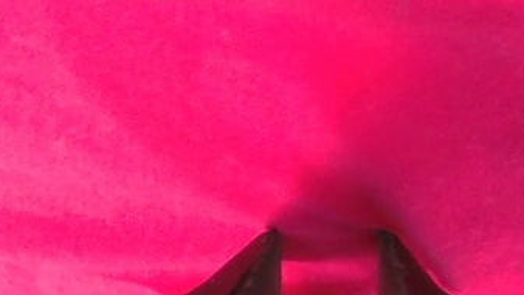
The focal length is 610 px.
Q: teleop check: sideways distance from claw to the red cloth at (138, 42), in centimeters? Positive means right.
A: -3.5
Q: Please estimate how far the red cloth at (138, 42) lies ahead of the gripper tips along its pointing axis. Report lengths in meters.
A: 0.012
